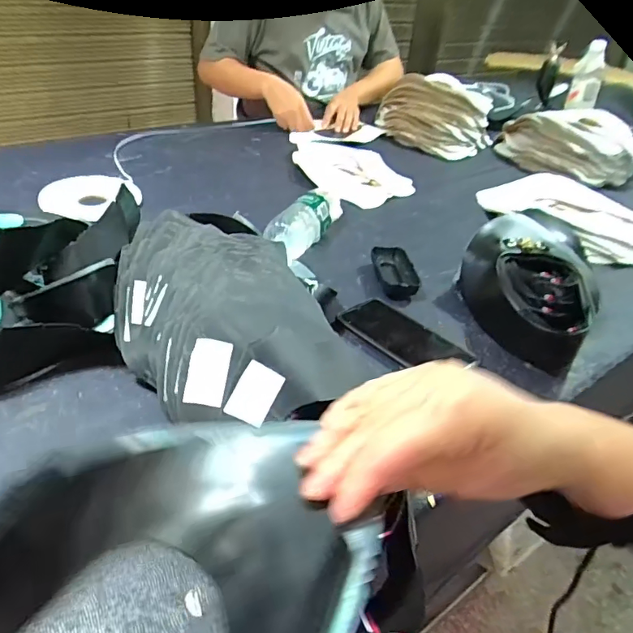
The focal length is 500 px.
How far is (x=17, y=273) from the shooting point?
0.493m

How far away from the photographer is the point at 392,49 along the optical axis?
148.4cm

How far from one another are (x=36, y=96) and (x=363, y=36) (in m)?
1.312

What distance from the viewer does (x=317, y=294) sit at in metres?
0.565

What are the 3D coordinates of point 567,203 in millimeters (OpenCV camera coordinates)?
(471, -212, 936)

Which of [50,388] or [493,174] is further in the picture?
[493,174]

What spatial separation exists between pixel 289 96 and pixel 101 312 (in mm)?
881

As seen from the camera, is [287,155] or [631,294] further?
[287,155]

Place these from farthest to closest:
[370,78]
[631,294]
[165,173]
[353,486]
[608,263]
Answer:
[370,78] → [165,173] → [608,263] → [631,294] → [353,486]

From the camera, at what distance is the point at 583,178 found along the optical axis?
1.103 m

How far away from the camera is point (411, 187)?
1.008 metres

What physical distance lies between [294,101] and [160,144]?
1.149 ft

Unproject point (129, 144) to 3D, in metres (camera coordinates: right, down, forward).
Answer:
(-0.375, -0.346, 1.002)

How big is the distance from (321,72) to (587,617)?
1.448 metres

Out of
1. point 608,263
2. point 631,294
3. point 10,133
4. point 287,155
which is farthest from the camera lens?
point 10,133

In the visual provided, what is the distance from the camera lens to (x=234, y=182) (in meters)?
0.980

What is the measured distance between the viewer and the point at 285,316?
0.453 metres

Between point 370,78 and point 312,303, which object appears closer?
point 312,303

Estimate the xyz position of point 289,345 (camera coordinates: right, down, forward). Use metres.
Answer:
(-0.023, 0.024, 0.422)

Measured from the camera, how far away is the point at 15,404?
18.32 inches

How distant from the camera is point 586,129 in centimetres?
121.7

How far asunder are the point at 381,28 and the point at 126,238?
1.220m

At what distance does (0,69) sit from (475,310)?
2042mm
